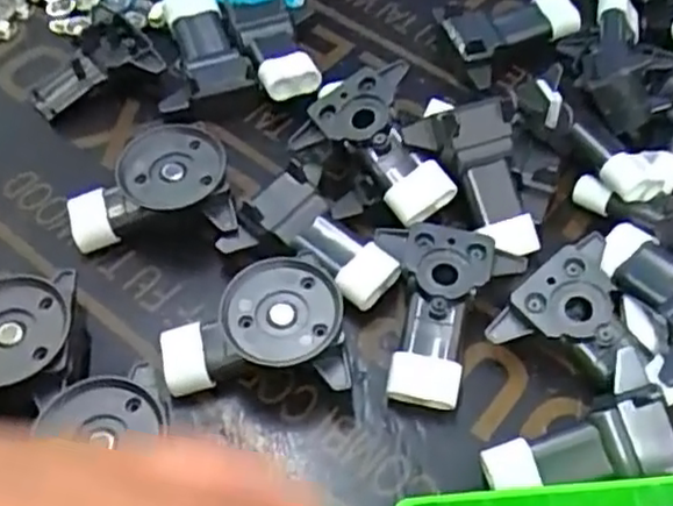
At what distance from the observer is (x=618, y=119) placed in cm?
33.3

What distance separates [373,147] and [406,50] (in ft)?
0.31

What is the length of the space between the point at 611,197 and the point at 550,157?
32 mm

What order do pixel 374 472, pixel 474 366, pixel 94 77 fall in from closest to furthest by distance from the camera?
pixel 374 472 < pixel 474 366 < pixel 94 77

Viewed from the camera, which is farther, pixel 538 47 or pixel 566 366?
pixel 538 47

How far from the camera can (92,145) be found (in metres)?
0.36

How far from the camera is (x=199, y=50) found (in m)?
0.37

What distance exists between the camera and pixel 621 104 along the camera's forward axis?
1.080 feet

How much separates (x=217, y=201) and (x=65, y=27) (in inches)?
6.18

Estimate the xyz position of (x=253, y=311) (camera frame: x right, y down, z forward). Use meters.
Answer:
(-0.029, 0.021, 0.281)

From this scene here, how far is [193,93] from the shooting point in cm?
35.3

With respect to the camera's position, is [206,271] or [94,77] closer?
[206,271]

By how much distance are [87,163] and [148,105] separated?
44mm

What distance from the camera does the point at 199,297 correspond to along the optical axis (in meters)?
0.31

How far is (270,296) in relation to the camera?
0.927 ft

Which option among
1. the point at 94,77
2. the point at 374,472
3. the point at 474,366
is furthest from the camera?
the point at 94,77

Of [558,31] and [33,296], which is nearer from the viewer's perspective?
[33,296]

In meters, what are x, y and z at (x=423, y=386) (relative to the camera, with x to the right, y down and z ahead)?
(0.031, 0.047, 0.279)

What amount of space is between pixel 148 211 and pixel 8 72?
0.438 ft

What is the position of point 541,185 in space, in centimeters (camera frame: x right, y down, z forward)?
(8.5, -2.8, 32.4)

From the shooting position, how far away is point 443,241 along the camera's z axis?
11.68 inches

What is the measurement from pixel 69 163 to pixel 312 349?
153 millimetres

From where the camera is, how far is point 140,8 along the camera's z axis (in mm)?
409
